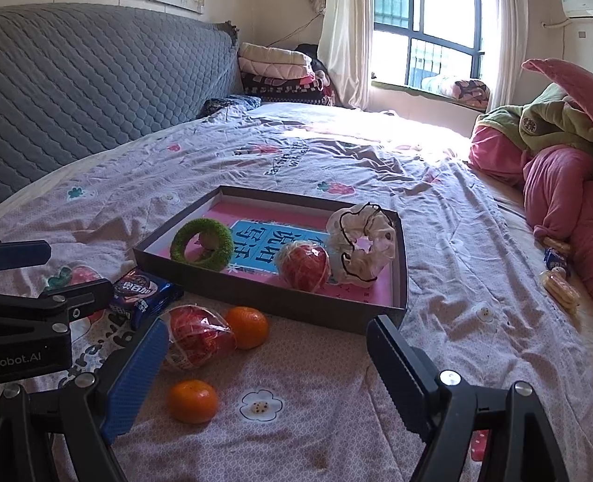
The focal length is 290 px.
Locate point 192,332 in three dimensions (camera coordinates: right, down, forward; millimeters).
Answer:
(-76, 68, 195)

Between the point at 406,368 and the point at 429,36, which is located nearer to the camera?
the point at 406,368

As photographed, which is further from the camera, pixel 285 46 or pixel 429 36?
pixel 429 36

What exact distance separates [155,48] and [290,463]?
135.8cm

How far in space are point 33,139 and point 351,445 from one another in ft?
2.963

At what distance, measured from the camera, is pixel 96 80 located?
0.658 metres

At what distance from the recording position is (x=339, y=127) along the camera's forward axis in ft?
3.380

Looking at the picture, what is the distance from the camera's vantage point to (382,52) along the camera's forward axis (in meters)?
2.771

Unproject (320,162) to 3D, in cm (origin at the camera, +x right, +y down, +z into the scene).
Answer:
(6.1, -19.0, 68.3)

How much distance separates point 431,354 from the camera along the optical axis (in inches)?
9.27

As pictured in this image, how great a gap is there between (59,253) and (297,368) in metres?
0.352

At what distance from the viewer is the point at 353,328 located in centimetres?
26.3

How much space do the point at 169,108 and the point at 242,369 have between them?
3.951 feet

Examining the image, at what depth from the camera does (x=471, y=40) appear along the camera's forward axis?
2405 mm

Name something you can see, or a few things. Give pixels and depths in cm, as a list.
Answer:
- orange [247,327]: 22.8 cm
- wrapped red ball [197,338]: 19.6 cm
- tray [272,302]: 27.1 cm

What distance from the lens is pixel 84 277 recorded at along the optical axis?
0.272 metres

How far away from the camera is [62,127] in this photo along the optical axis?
1.887 ft
